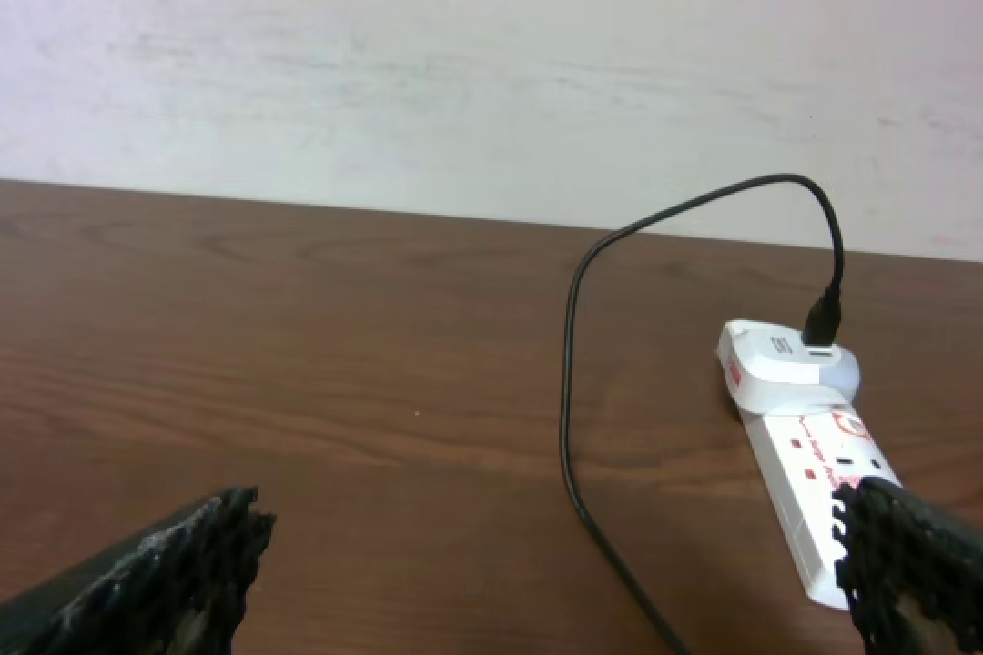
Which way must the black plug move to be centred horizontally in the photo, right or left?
left
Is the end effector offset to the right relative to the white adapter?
Nope
